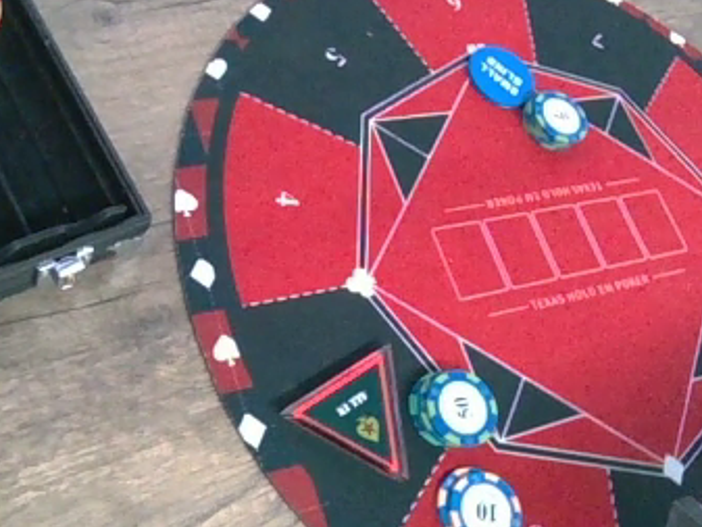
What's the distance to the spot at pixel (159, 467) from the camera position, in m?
0.369
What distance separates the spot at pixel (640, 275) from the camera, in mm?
531
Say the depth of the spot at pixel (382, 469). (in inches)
16.0
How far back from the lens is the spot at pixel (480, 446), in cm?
43.5
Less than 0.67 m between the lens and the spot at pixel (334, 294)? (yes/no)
yes
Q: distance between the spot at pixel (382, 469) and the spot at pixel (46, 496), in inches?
6.3
